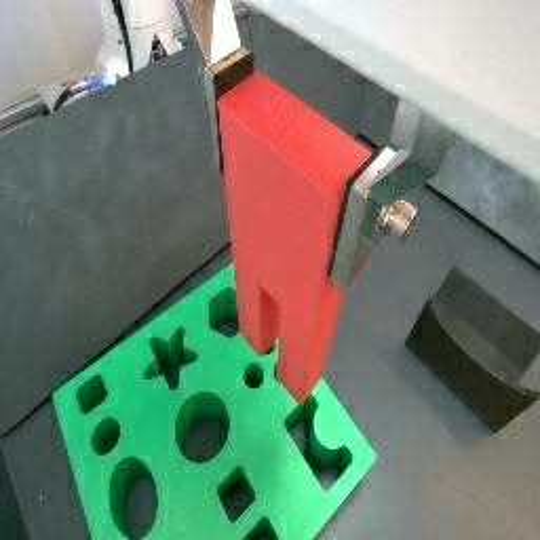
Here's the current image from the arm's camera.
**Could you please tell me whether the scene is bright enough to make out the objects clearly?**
Yes, the scene is well lit and the main objects are easy to make out.

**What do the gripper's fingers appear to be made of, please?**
Mostly metal

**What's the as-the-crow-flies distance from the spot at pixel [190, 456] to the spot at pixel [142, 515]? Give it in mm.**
I get 61 millimetres.

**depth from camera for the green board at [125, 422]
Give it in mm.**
I'd say 321 millimetres.

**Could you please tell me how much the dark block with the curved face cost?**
I'm sorry, but I can't tell its price from the photo.

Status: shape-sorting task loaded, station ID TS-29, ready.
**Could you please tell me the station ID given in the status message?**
TS-29

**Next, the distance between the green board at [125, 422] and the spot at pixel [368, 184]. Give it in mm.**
Estimated: 303 millimetres.

